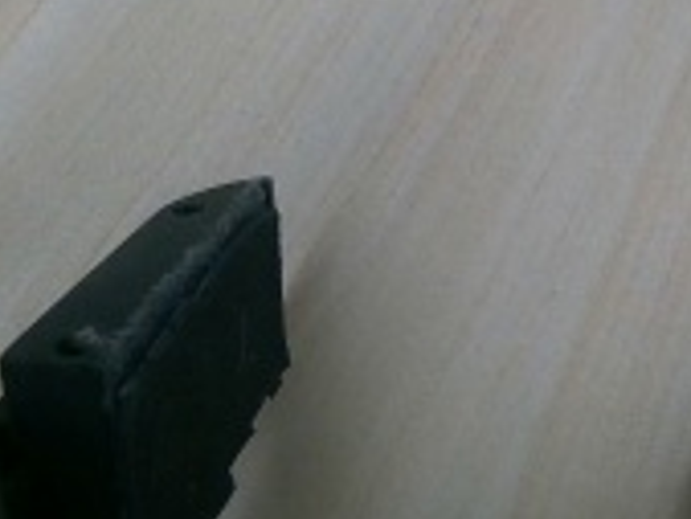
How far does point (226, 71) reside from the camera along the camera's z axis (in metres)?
0.124

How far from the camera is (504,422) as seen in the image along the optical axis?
10.9cm

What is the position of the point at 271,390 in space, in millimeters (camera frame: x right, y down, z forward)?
(-8, 15, 108)

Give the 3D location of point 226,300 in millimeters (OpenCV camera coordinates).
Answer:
(-10, 3, 84)

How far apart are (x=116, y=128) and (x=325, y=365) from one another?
42 mm

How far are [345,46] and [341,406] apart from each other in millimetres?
48

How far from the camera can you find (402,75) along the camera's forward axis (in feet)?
0.399

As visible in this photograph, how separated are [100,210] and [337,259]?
0.030 meters

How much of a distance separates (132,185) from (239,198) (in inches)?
1.36

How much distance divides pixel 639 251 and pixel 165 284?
63mm

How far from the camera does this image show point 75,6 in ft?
0.420

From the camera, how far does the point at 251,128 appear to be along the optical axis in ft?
0.398

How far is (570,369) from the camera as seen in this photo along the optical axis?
0.360 ft

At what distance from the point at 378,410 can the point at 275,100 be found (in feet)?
0.142

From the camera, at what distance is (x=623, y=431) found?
10.7 centimetres

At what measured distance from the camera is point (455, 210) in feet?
0.381

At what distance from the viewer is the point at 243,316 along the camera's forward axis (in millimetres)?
87

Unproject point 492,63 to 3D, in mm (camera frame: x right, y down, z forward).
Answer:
(20, -27, 121)
